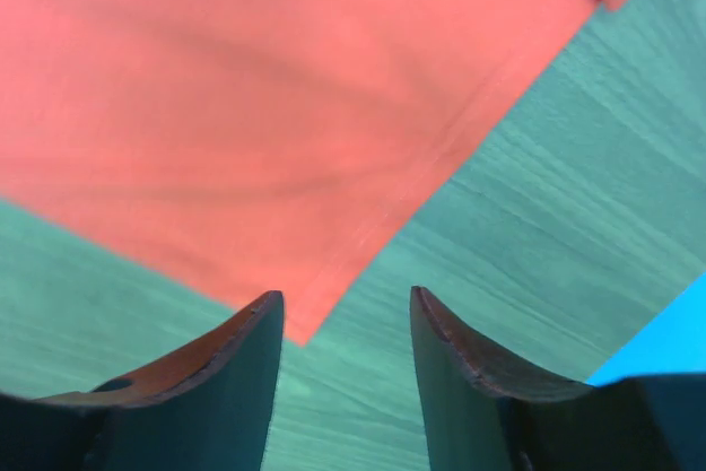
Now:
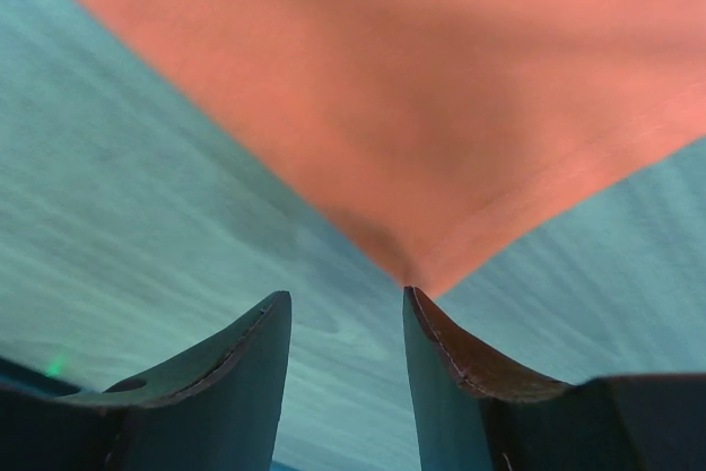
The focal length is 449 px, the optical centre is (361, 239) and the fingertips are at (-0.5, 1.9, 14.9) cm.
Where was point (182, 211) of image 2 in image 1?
[146, 323]
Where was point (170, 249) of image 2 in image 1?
[145, 348]
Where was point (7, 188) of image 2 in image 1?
[43, 331]
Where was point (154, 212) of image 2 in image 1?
[131, 328]
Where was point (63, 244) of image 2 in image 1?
[80, 359]
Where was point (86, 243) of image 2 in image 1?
[95, 355]
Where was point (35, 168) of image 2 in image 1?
[56, 316]
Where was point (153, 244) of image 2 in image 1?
[134, 347]
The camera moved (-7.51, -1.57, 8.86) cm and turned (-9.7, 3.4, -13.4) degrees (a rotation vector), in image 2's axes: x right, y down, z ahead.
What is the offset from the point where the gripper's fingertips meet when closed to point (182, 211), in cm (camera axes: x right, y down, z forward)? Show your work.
Match in image 1: (146, 323)
Lens distortion: small
Without the rotation = (146, 323) rotated by (9.7, -3.4, 13.4) degrees = (109, 192)
Shift in x = 109 − 182 = -73 px
Pixels from centre = 109 − 361 = -252 px
Depth = (focal length × move right − pixels from centre × move ahead) ÷ shift = (449 × (-7.51) − (-252) × 8.86) ÷ (-73) = (-3371.99 − (-2232.72)) ÷ (-73) = -1139.27 ÷ (-73) = 15.6 cm
Right of the camera = (x − centre x) × depth ÷ focal length = (182 − 361) × 15.6 ÷ 449 = -6.2 cm
Down from the camera = (y − centre y) × depth ÷ focal length = (211 − 239) × 15.6 ÷ 449 = -1.0 cm
Offset = (right, down, depth) − fingertips = (-6.2, -1.0, 15.6) − (-0.5, 1.9, 14.9) = (-5.7, -2.9, 0.7) cm
If I closed now, would that point be between the fingertips? no
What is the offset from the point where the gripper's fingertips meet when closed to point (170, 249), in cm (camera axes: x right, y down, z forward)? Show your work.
Match in image 1: (145, 348)
Lens distortion: small
Without the rotation = (145, 348) rotated by (9.7, -3.4, 13.4) degrees = (104, 216)
Shift in x = 104 − 170 = -66 px
Pixels from centre = 104 − 361 = -257 px
Depth = (focal length × move right − pixels from centre × move ahead) ÷ shift = (449 × (-7.51) − (-257) × 8.86) ÷ (-66) = (-3371.99 − (-2277.02)) ÷ (-66) = -1094.97 ÷ (-66) = 16.6 cm
Right of the camera = (x − centre x) × depth ÷ focal length = (170 − 361) × 16.6 ÷ 449 = -7.1 cm
Down from the camera = (y − centre y) × depth ÷ focal length = (249 − 239) × 16.6 ÷ 449 = 0.4 cm
Offset = (right, down, depth) − fingertips = (-7.1, 0.4, 16.6) − (-0.5, 1.9, 14.9) = (-6.6, -1.5, 1.7) cm
If I closed now, would that point be between the fingertips? no
